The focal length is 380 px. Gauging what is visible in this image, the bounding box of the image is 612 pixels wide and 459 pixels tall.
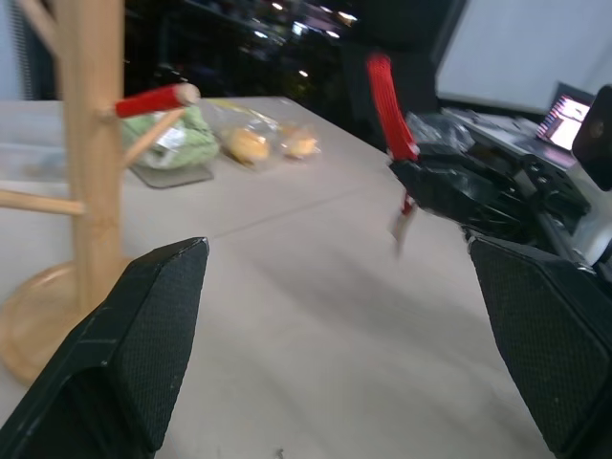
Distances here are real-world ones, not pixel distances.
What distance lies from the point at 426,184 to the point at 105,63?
0.168 m

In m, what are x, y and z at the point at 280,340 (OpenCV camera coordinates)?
(-0.021, 0.091, 0.313)

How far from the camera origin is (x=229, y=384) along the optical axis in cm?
27.0

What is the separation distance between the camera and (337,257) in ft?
1.422

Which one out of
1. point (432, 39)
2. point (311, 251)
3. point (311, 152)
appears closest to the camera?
point (311, 251)

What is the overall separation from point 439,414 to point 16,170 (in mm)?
495

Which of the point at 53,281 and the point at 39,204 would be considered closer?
the point at 39,204

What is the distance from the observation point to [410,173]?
0.620 feet

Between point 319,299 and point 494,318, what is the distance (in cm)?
28.3

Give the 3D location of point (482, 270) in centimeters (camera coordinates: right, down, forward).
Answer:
(4.5, 1.0, 9.6)

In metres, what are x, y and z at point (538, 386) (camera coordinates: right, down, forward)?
(0.045, 0.030, 0.072)

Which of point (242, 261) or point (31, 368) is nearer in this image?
point (31, 368)

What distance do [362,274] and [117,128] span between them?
29.1 cm

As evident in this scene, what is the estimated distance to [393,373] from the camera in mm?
313

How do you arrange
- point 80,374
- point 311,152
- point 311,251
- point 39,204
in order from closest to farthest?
point 80,374
point 39,204
point 311,251
point 311,152

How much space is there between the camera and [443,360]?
0.339m

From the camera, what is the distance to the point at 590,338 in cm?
6.1

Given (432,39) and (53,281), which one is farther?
(432,39)

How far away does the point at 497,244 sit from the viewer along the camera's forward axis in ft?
0.295

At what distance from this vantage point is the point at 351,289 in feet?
1.287

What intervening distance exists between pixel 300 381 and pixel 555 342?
0.796ft

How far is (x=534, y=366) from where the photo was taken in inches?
2.90

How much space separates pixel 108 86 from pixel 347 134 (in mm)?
726
